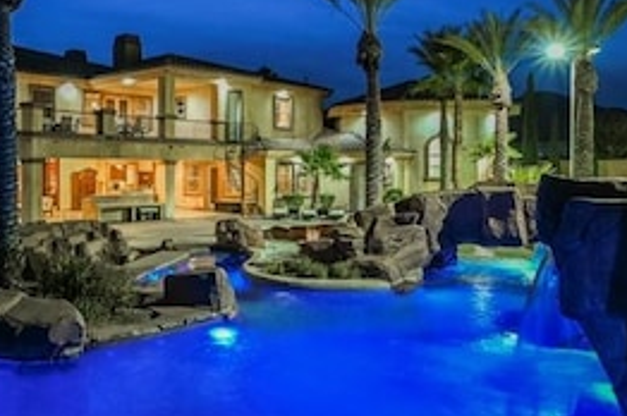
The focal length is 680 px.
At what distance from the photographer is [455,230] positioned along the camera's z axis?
1012 inches

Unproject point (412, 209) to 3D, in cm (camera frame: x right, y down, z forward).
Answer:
(305, -2, 2431)

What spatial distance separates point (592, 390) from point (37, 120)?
21525mm

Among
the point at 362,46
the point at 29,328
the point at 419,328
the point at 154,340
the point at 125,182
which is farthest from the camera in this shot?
the point at 125,182

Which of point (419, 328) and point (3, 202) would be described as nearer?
point (3, 202)

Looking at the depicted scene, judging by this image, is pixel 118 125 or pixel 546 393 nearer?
pixel 546 393

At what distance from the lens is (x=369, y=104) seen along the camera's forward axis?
27692 mm

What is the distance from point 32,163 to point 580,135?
22035 mm

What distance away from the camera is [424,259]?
2241cm

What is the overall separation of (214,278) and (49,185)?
20977mm

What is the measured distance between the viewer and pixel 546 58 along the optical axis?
3420cm

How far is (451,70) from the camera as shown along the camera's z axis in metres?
38.8

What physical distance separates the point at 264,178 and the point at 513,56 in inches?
560

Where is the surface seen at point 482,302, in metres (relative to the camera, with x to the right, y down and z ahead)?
(3.91, 2.29, 18.48)

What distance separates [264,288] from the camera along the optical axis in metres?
18.3

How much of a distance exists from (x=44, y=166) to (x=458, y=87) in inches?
873

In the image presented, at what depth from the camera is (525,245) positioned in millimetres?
26826

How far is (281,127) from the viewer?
136 ft

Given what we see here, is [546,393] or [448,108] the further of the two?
[448,108]

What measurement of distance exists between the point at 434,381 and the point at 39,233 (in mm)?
10210

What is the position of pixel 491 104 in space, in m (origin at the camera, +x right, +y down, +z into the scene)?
(9.10, -5.75, 39.96)

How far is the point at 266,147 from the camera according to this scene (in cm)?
3592

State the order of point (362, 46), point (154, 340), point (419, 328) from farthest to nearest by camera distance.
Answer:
point (362, 46), point (419, 328), point (154, 340)
